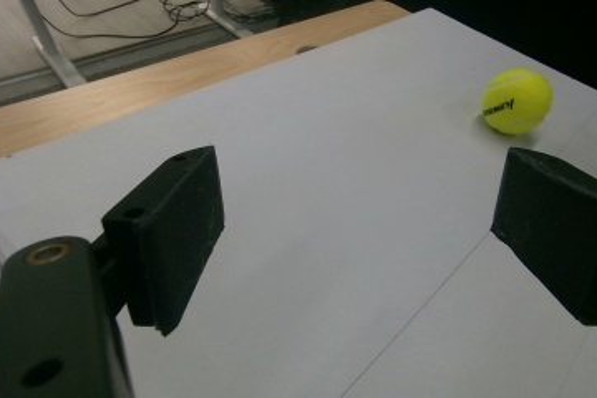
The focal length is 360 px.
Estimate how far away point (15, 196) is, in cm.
25.6
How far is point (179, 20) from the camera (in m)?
1.880
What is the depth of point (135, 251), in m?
0.070
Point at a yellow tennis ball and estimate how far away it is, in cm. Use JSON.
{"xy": [518, 100], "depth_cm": 34.9}
